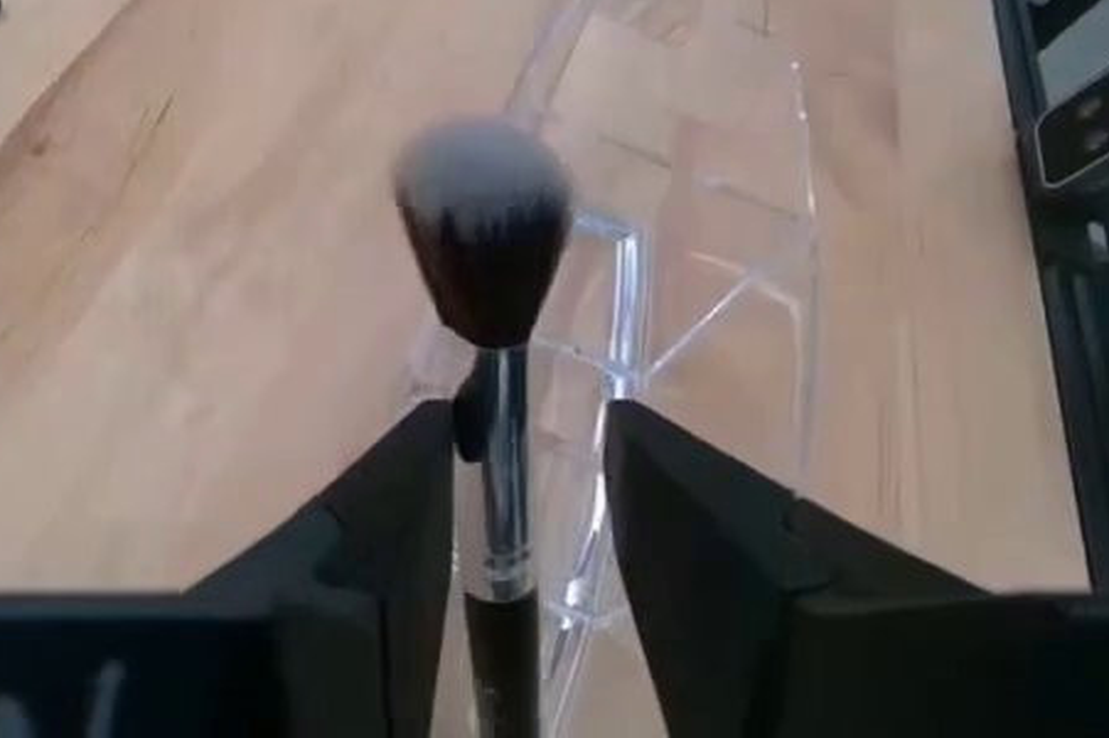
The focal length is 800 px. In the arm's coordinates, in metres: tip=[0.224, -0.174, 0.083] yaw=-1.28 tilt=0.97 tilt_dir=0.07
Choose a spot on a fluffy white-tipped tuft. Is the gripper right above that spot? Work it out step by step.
Fluffy white-tipped tuft: pixel (485, 222)
Going straight down, the gripper lands at: (383, 599)
Error right in the picture ≈ -0.016 m (measured parallel to the ground, though from here the point appears right of the landing spot)
Error up in the picture ≈ 0.012 m
Picture right, in the arm's axes = (cos(yaw), sin(yaw)) = (cos(-1.28), sin(-1.28)) = (0.287, -0.958)
Picture up, in the arm's axes = (-sin(yaw), cos(yaw)) = (0.958, 0.287)
Move = error right · picture right + error up · picture up = -0.016 · (0.287, -0.958) + 0.012 · (0.958, 0.287) = (0.007, 0.019) m
Goal = tip + move = (0.224, -0.174) + (0.007, 0.019) = (0.231, -0.155) m
Length of the move = √(0.007² + 0.019²) = 0.02025 m
Lined up (within 0.02 m)? 0.02025 ≥ 0.02, so no
